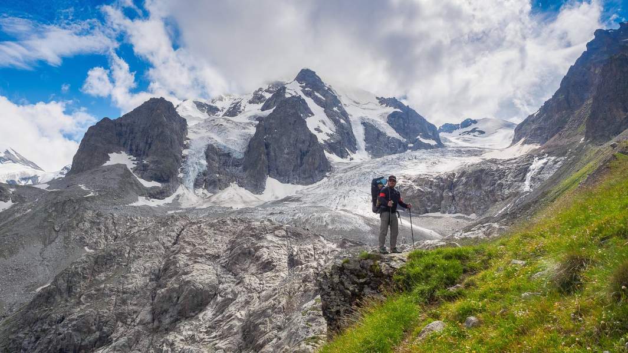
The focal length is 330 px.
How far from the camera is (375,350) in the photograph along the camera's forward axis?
7426 millimetres

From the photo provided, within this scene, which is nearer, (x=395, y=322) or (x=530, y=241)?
(x=395, y=322)

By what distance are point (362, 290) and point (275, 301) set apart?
2221 inches

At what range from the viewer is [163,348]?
61531mm

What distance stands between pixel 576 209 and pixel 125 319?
280 ft

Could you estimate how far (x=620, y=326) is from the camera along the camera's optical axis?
4.30 meters

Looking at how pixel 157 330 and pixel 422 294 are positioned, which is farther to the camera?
pixel 157 330

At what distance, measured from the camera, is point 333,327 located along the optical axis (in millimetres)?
11461

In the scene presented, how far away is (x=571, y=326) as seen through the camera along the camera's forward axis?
4.79 metres

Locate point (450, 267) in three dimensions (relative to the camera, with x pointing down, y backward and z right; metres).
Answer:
(2.76, -10.09, 4.16)

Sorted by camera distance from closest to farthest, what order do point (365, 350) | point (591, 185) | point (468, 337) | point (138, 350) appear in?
point (468, 337) < point (365, 350) < point (591, 185) < point (138, 350)

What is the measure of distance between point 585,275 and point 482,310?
6.99ft

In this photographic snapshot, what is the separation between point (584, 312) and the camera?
16.2 ft

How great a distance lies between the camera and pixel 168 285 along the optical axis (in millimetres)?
77312

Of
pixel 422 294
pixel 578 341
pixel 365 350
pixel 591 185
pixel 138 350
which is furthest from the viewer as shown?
pixel 138 350

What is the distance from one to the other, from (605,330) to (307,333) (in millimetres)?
21482

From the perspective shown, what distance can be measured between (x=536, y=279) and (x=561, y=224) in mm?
3835

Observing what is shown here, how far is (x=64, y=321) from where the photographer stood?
7212cm

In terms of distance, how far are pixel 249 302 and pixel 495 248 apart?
64266mm

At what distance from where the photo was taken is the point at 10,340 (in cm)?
7188

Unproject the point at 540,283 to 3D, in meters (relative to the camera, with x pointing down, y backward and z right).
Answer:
(2.11, -6.54, 4.46)

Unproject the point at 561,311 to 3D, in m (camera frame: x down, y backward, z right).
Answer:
(2.12, -5.21, 3.89)

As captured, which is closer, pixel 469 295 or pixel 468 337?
pixel 468 337
